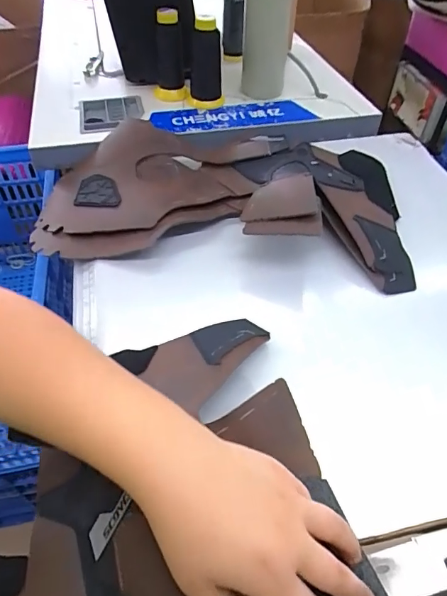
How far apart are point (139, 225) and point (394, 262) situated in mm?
282

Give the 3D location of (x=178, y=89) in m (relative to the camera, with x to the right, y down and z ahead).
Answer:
(-0.070, -0.323, 0.662)

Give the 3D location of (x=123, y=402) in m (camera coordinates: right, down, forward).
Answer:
(-0.062, 0.065, 0.263)

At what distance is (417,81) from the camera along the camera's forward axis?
1526 mm

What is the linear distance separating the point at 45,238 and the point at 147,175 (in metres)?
0.147

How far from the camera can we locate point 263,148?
0.576 meters

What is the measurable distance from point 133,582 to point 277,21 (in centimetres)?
73.9

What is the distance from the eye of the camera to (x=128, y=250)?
1.528ft

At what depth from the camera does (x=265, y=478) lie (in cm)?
25.8

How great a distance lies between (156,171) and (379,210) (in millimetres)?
280

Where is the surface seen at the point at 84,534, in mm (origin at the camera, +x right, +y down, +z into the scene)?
(-93, 158, 285)

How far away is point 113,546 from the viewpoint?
27.8 centimetres

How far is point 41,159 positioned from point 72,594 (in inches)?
20.53

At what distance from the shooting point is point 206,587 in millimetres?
238

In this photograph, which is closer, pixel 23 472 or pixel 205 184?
pixel 205 184

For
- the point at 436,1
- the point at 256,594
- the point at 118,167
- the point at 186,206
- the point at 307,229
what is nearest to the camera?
the point at 256,594

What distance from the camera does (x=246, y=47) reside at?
70.0 cm

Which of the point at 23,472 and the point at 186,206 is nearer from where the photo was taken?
the point at 186,206

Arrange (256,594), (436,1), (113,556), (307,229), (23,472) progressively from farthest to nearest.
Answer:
(436,1) → (23,472) → (307,229) → (113,556) → (256,594)

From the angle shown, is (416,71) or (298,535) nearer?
(298,535)

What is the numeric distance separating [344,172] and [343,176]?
0.038 feet

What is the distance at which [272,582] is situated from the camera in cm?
23.1

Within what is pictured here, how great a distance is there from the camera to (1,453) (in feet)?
2.305
